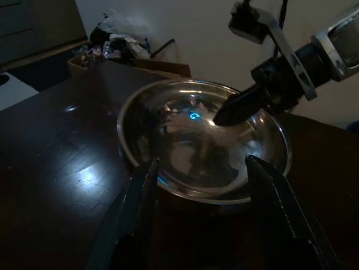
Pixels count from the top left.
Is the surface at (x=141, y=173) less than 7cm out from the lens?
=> No
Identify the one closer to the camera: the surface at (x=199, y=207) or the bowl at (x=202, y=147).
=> The surface at (x=199, y=207)
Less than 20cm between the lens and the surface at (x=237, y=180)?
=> No
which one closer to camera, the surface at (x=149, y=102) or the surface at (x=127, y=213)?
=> The surface at (x=127, y=213)
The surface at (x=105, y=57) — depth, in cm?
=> 128.0cm
